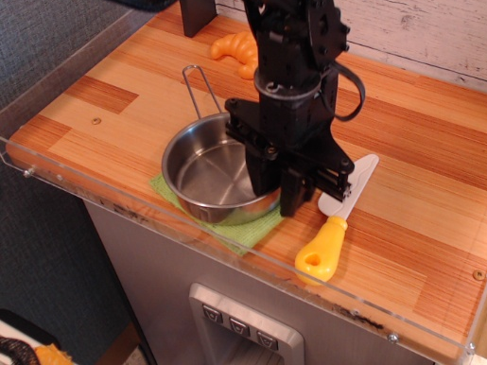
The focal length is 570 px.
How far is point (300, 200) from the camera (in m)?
0.38
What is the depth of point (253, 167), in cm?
39.2
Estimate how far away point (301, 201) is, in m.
0.38
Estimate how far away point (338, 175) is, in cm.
35.5
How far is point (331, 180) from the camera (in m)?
0.36
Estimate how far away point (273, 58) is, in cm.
32.0
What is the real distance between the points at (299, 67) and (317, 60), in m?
0.01
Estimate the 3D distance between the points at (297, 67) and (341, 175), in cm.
7.7
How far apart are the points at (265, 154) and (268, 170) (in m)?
0.02
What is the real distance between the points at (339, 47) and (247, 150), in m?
0.10
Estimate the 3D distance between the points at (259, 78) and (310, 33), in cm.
5.4
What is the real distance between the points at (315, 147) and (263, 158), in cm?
4.3
